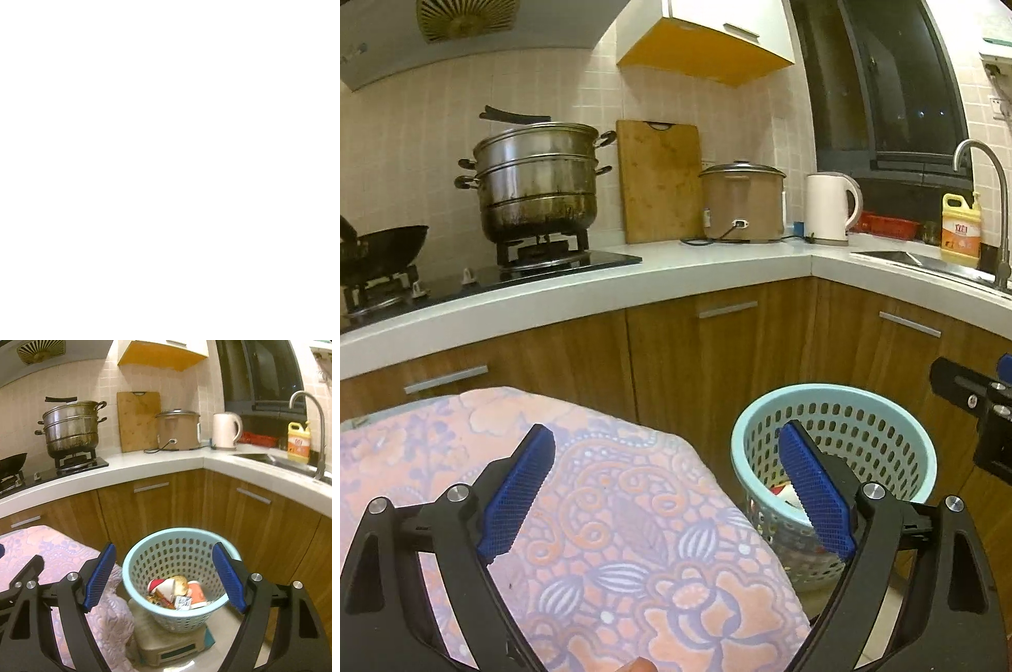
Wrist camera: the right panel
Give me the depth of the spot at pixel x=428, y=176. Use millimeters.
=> 635 mm.
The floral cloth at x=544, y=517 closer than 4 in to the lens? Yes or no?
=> No.
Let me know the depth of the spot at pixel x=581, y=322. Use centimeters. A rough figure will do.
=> 46 cm.
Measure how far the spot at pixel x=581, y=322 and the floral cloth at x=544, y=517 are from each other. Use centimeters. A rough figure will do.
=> 31 cm.
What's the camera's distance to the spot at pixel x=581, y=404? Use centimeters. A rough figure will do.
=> 50 cm.
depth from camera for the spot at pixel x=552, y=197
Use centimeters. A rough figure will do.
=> 56 cm.
